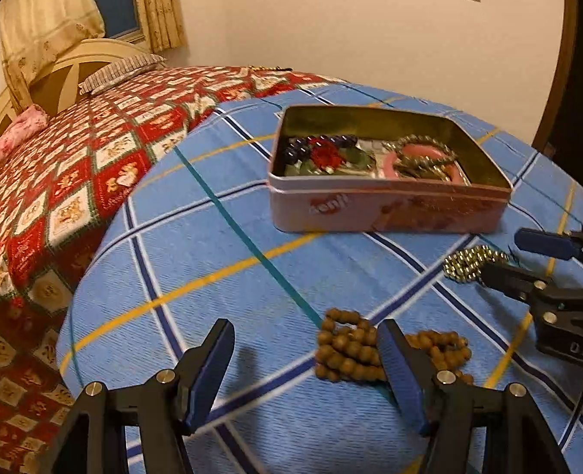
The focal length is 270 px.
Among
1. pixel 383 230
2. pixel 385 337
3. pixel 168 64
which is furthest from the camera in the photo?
pixel 168 64

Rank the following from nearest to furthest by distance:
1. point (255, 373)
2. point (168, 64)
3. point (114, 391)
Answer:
1. point (114, 391)
2. point (255, 373)
3. point (168, 64)

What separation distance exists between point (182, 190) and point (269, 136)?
4.98 inches

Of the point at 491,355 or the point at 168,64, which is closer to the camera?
the point at 491,355

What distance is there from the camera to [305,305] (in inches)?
6.01

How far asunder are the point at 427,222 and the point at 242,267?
0.14 meters

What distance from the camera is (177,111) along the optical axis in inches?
16.28

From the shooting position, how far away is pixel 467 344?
0.403 feet

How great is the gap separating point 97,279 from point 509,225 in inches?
14.08

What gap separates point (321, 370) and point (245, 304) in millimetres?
60

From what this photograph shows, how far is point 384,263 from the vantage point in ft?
0.56

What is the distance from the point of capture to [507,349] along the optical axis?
11.4 cm

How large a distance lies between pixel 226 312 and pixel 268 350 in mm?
34

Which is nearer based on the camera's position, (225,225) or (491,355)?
(491,355)

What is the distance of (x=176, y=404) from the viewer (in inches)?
2.49

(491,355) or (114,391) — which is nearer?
(114,391)

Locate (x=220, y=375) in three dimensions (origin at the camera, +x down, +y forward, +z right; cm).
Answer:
(5.4, 9.2, -2.9)

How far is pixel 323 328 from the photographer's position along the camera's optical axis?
120mm

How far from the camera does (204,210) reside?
213 millimetres

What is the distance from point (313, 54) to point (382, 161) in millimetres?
1589

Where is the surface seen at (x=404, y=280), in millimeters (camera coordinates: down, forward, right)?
(28, 161, 74)

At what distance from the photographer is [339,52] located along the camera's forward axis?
1282 mm

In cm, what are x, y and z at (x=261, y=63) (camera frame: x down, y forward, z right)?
(-138.6, 177.6, -25.2)
